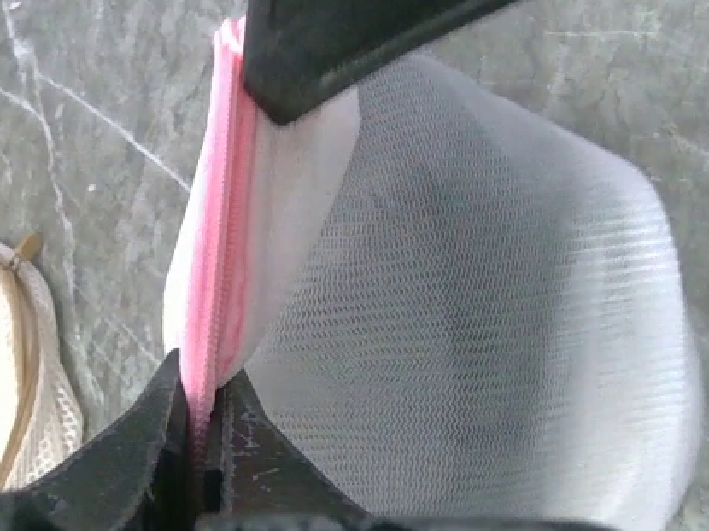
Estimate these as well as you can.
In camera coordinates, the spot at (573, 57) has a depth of 29.4 centimeters.
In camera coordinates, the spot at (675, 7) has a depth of 28.3 centimeters.
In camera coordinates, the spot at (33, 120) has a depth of 40.2 centimeters.
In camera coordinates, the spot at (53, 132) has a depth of 39.4 centimeters.
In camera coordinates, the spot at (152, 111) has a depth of 36.8 centimeters.
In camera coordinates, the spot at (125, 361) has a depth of 35.4 centimeters.
